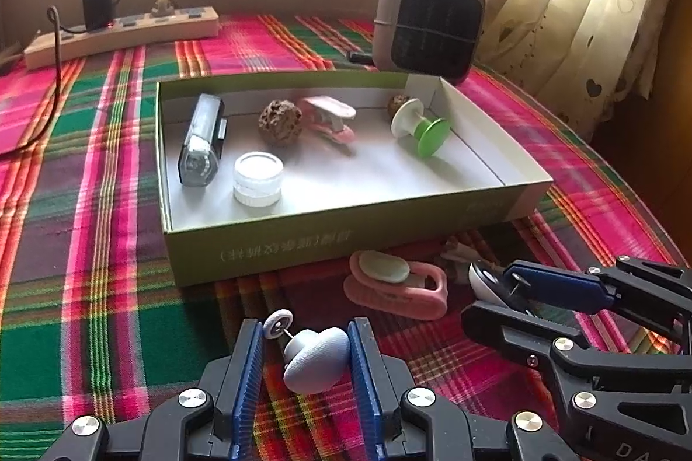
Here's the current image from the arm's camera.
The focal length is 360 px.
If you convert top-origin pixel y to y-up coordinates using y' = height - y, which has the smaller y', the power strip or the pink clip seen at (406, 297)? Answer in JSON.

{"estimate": "the pink clip"}

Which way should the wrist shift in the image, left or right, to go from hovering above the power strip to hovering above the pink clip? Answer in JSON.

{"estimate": "right"}

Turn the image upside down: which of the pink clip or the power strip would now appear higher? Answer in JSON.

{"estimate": "the pink clip"}

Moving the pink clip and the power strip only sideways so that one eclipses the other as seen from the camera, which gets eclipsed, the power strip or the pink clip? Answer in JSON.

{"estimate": "the power strip"}

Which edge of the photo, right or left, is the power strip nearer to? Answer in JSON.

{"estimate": "left"}

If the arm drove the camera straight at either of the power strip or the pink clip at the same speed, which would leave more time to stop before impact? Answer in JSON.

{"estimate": "the power strip"}

